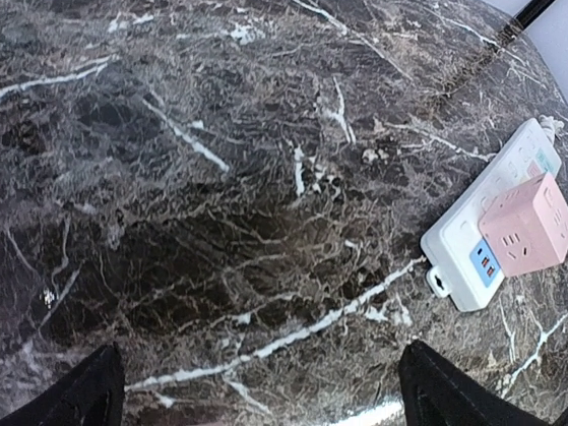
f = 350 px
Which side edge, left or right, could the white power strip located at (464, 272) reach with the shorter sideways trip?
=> right
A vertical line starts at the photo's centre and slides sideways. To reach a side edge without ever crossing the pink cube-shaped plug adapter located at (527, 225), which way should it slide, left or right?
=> left
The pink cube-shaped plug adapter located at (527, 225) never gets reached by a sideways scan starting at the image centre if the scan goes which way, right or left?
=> left
